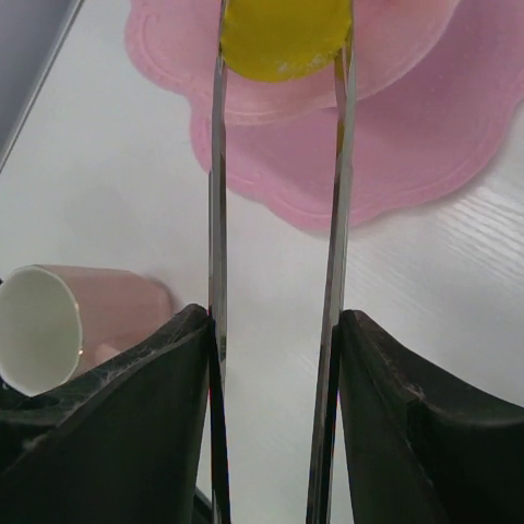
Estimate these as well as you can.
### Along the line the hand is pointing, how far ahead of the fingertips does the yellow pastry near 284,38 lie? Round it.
roughly 6 cm

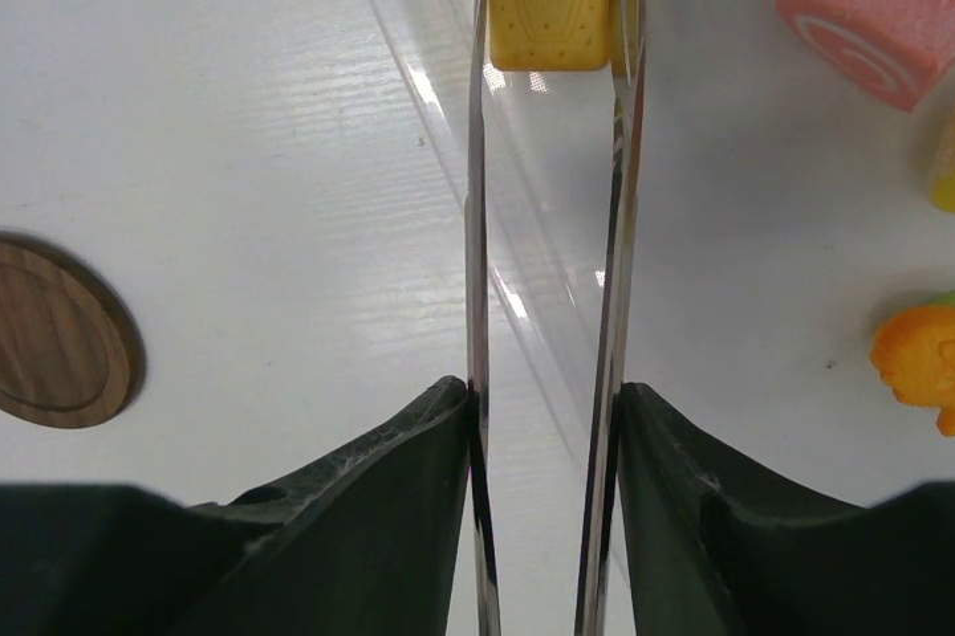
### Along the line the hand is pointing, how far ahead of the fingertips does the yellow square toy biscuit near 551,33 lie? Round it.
roughly 9 cm

